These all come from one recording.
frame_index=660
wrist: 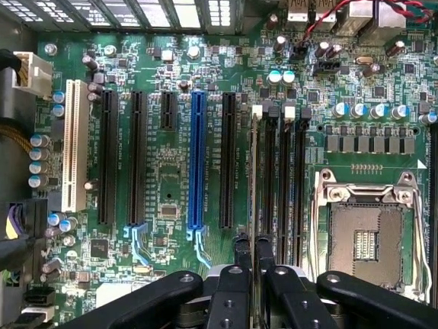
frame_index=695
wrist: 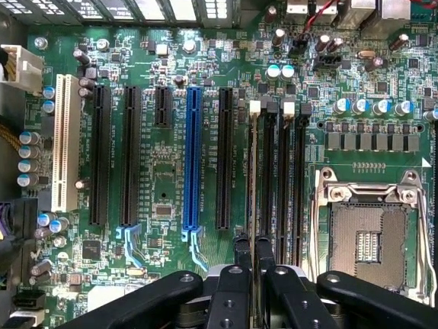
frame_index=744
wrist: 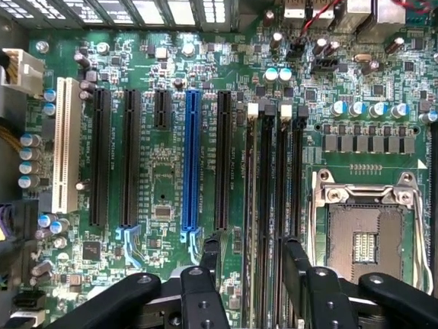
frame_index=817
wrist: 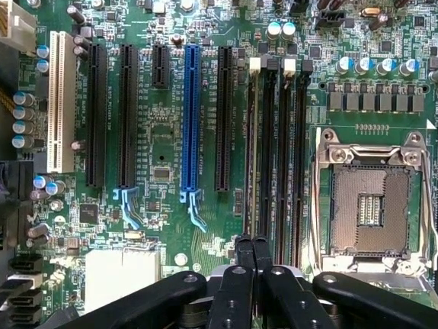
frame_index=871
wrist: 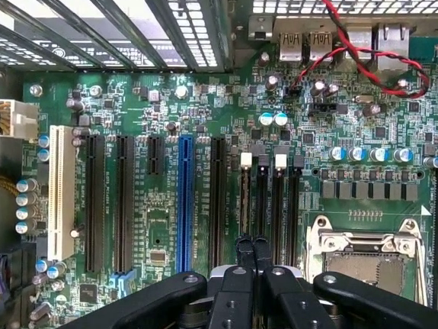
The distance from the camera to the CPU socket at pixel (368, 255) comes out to 187 millimetres.
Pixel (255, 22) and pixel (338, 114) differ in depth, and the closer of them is pixel (255, 22).
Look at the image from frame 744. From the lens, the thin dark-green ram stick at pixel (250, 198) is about 198 millimetres away.
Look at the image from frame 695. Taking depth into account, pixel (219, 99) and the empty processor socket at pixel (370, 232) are 130 millimetres apart.
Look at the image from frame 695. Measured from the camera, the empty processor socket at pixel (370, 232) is 192 millimetres away.
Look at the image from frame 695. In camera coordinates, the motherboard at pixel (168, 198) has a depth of 200 millimetres.
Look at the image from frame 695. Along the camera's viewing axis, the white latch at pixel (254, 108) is 179 millimetres out.
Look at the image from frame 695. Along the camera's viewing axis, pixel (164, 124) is 194 millimetres out.
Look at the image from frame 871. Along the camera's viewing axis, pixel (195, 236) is 199 millimetres out.
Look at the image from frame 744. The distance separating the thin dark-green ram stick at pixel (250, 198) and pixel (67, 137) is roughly 123 millimetres.
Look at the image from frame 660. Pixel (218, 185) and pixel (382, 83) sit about 134 millimetres from each other.
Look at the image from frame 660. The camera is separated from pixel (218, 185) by 206 millimetres.
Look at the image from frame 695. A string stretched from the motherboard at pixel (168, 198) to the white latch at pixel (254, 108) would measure 80 millimetres.
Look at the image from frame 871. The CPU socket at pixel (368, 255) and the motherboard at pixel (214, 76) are 152 millimetres apart.
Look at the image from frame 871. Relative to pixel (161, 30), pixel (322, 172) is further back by 53 millimetres.
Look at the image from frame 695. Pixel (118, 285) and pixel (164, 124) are 110 millimetres apart.
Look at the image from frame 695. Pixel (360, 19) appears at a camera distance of 182 millimetres.
